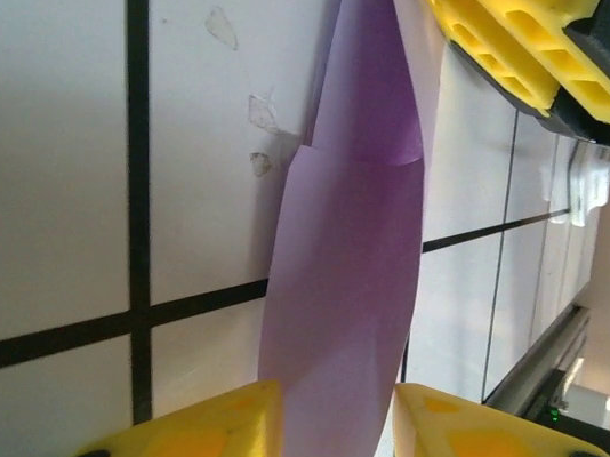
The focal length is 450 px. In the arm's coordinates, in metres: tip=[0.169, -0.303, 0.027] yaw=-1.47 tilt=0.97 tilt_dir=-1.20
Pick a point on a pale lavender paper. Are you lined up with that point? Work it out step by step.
Pale lavender paper: at (339, 302)
Spot straight below the gripper: (289, 384)
Error right in the picture ≈ 0.015 m
Error up in the picture ≈ 0.016 m
Picture right, in the arm's axes = (cos(yaw), sin(yaw)) = (cos(-1.47), sin(-1.47)) = (0.101, -0.995)
Picture up, in the arm's axes = (-sin(yaw), cos(yaw)) = (0.995, 0.101)
Move = error right × picture right + error up × picture up = 0.015 × (0.101, -0.995) + 0.016 × (0.995, 0.101) = (0.017, -0.013) m
Goal = tip + move = (0.169, -0.303) + (0.017, -0.013) = (0.186, -0.316) m
Length of the move = √(0.017² + (-0.013)²) = 0.021 m
Lined up (within 0.02 m)? 0.021 ≥ 0.02, so no
